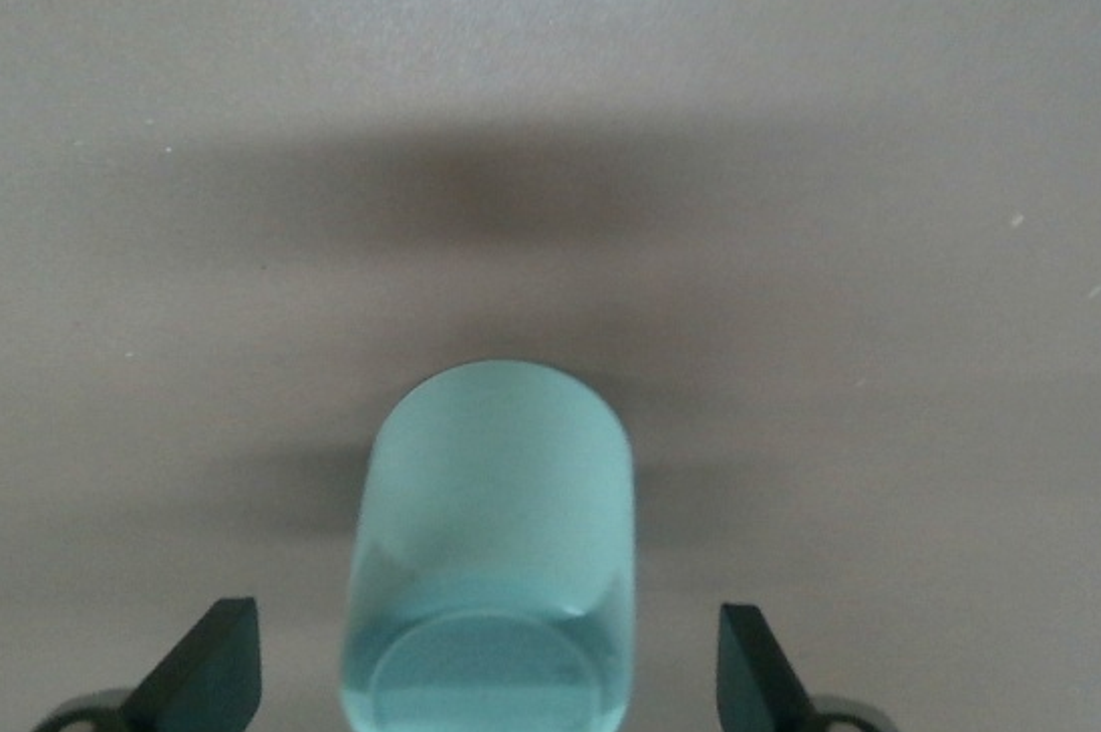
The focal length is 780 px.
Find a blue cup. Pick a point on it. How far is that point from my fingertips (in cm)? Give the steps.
Where the fingertips would meet: pixel (497, 622), depth ≈ 16.4 cm
Blue cup: pixel (488, 656), depth ≈ 14.0 cm
Ahead = object depth - fingertip depth = 14.0 - 16.4 = -2.4 cm
Right of the fingertips ≈ 0.0 cm
Down from the fingertips ≈ -0.2 cm
Total distance = √(ahead² + right² + down²) = √((-2.4)² + 0.0² + (-0.2)²) = 2.4 cm
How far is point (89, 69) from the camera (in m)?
0.184
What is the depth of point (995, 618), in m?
0.244
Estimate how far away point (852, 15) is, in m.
0.185
